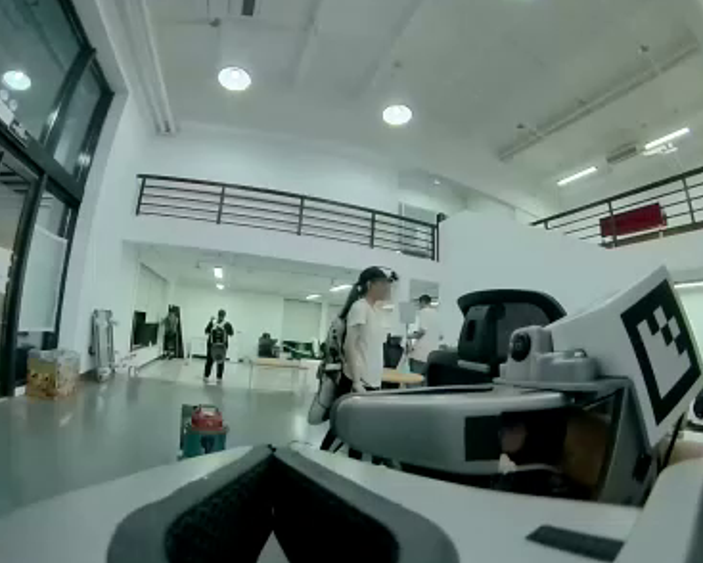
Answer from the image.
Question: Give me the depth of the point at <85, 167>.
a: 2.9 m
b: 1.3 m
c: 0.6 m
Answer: a

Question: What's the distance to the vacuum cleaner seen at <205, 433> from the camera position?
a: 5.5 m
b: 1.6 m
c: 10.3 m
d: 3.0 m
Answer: b

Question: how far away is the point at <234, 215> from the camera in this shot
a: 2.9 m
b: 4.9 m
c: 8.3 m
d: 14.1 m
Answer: b

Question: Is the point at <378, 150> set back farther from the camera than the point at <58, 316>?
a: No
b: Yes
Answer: b

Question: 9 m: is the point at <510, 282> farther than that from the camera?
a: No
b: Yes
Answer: a

